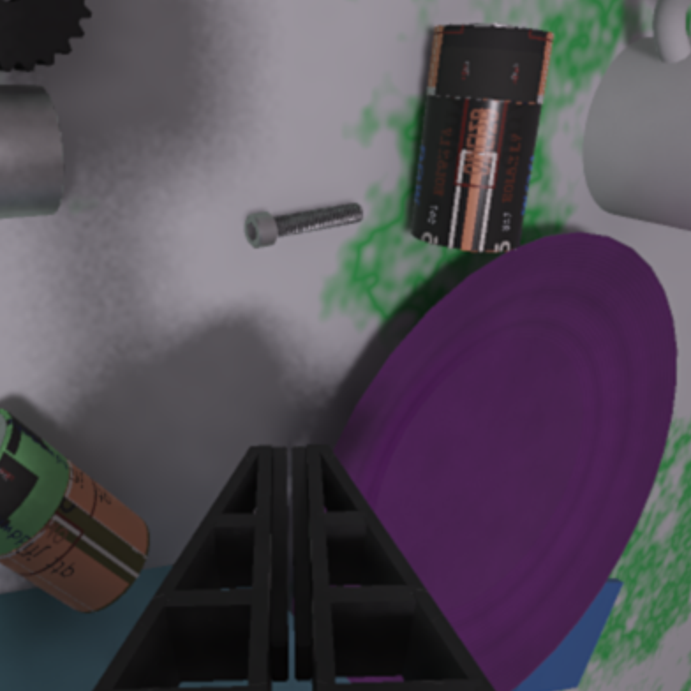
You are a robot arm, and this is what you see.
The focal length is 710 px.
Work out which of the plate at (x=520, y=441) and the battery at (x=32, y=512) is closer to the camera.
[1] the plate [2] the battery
[2]
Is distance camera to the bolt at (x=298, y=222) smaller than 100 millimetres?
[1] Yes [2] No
[2]
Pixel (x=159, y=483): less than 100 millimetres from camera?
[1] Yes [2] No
[2]
